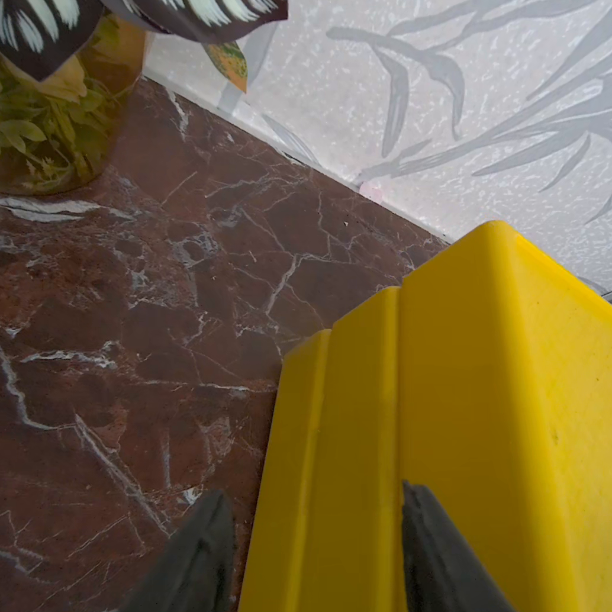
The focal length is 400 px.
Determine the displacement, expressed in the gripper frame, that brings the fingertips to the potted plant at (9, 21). Left 103 mm, then up 101 mm, then forward 94 mm
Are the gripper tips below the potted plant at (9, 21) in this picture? Yes
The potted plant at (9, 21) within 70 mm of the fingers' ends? No
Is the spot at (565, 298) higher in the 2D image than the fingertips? Yes
